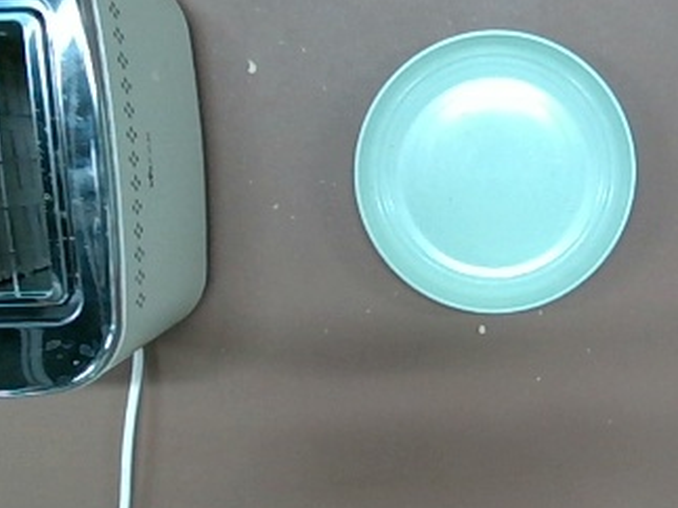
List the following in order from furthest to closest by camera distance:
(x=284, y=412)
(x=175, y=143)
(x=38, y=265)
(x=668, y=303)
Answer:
(x=284, y=412)
(x=668, y=303)
(x=175, y=143)
(x=38, y=265)

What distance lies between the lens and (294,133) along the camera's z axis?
23.70 inches

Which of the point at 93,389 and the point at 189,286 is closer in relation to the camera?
the point at 189,286

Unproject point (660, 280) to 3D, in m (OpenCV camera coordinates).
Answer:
(0.240, 0.020, 0.582)

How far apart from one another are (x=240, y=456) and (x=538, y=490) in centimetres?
23.3

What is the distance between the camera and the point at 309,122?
0.599 m

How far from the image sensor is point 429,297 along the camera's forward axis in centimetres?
60.6

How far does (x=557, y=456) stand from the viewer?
61.1 cm

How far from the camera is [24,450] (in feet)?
2.178

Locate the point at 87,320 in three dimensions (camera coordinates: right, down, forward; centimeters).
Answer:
(-12.9, 3.5, 44.9)

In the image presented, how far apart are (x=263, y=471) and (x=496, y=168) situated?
293mm

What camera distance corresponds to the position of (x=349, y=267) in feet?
2.004

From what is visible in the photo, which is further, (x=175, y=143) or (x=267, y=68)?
(x=267, y=68)

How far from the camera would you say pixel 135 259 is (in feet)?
1.537

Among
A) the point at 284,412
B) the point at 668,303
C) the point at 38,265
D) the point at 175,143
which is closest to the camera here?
the point at 38,265

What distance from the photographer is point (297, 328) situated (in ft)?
2.043

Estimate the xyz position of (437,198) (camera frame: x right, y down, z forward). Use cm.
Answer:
(7.2, -4.0, 58.6)

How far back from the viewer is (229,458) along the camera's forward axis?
644 mm

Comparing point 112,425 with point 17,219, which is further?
point 112,425

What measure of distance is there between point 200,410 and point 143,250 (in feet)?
0.655

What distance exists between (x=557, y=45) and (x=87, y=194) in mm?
333

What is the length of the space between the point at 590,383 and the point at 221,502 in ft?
0.991

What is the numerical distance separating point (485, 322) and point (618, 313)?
0.100 meters
